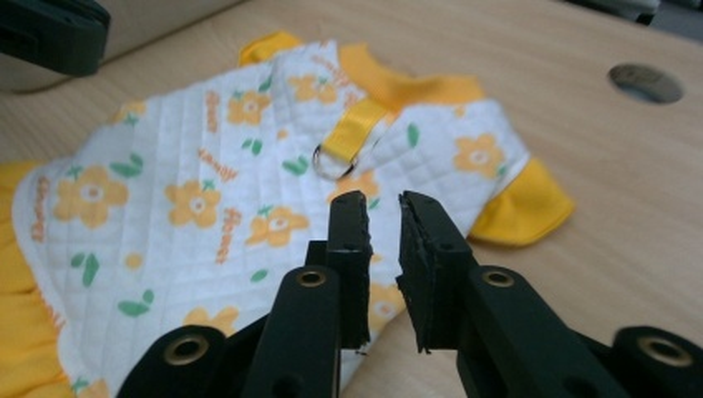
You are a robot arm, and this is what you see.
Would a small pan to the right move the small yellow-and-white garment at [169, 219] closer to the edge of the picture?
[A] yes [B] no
[A] yes
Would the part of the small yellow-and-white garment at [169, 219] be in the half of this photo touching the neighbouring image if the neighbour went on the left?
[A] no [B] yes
[B] yes
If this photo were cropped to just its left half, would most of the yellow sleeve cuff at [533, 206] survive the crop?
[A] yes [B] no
[B] no
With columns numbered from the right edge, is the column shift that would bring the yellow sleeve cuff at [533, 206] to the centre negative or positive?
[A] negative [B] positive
[B] positive
